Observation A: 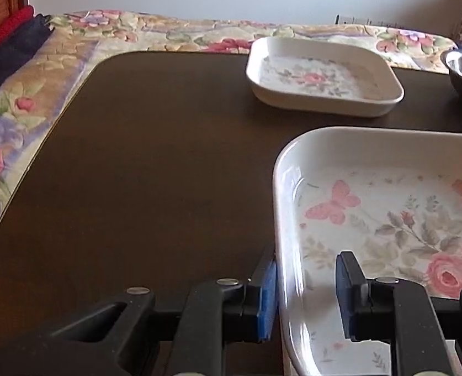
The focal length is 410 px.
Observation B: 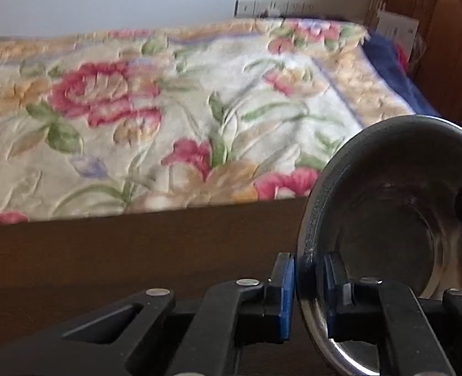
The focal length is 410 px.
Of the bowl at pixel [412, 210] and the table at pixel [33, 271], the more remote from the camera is the table.
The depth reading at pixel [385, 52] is 44.8 in.
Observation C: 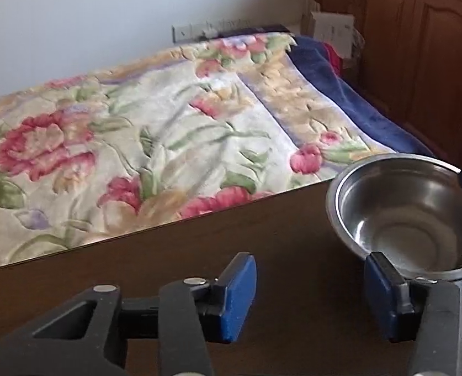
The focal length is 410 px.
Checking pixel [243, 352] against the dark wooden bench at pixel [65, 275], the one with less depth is pixel [243, 352].
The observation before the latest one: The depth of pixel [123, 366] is 2.7 in.
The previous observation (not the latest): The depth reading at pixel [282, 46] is 44.0 in.
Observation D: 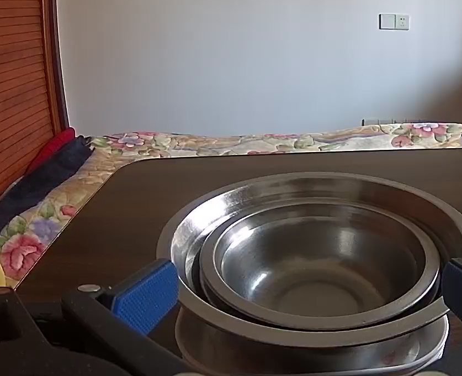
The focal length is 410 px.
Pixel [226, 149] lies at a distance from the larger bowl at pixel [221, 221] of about 47.1 in.
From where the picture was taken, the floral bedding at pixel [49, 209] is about 35.9 in away.
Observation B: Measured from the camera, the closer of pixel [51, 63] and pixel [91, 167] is pixel [91, 167].
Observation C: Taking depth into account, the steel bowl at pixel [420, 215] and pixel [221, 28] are 74.2 in apart.
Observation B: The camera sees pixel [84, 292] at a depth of 9.3 in.
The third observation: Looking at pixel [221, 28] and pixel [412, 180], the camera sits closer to pixel [412, 180].
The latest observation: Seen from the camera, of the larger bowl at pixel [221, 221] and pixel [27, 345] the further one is the larger bowl at pixel [221, 221].
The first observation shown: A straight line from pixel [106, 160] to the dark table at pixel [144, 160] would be 1.1 in long.
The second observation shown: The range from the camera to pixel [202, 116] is 33.8 in.
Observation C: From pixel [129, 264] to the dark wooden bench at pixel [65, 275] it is 2.1 in.
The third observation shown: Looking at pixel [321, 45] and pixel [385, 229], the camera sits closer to pixel [385, 229].
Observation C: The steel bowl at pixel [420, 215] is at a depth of 11.6 in.
